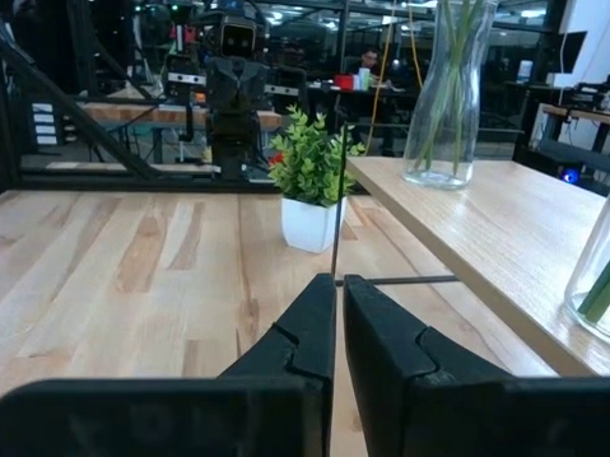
Query: Pixel column 296, row 271 is how far from the camera? Answer in millimeters.
Result: 490
Query: What's the depth to pixel column 195, row 167? Answer in millimeters.
Result: 782
Query: How far off is pixel column 608, row 260 from pixel column 296, row 271? Answer in millimeters.
Result: 358
Query: From the camera's point of view, is pixel column 608, row 260 more than 80 mm away? (yes/no)
Result: Yes.
Query: please estimate depth for pixel column 194, row 246
Answer in millimeters.
Result: 531
Query: Camera distance of pixel column 135, row 172? Answer in millimeters.
Result: 702
